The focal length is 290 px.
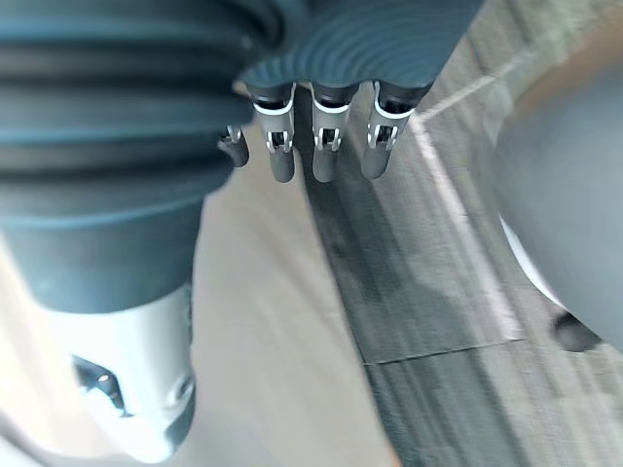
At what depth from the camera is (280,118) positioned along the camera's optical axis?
0.128 m

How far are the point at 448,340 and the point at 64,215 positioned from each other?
2.117 ft

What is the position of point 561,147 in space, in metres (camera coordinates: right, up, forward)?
(0.169, 0.064, 0.192)

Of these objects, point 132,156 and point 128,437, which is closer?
point 132,156

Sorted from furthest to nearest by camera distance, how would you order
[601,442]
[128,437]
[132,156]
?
[601,442]
[128,437]
[132,156]

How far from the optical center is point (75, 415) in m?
0.209

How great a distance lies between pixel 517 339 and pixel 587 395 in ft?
0.452

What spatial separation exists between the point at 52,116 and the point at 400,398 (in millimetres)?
726

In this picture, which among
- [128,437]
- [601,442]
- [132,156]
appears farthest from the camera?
[601,442]

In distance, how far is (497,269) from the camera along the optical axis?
523mm

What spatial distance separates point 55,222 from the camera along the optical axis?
0.158ft

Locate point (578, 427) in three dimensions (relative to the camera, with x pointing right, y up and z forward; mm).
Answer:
(479, -319, 499)

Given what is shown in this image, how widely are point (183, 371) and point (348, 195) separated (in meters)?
0.563

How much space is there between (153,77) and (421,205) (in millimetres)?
574

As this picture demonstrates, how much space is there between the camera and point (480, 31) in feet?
1.611

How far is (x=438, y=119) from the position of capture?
53.0 cm

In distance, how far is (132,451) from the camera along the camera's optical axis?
92 millimetres

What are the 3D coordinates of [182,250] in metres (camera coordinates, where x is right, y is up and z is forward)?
(-0.028, -0.001, 0.068)

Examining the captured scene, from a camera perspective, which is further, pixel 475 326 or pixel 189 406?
pixel 475 326

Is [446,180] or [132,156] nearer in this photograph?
[132,156]

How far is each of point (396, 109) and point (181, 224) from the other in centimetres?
9.4

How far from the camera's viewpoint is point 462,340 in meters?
0.563

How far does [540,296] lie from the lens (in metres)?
0.502
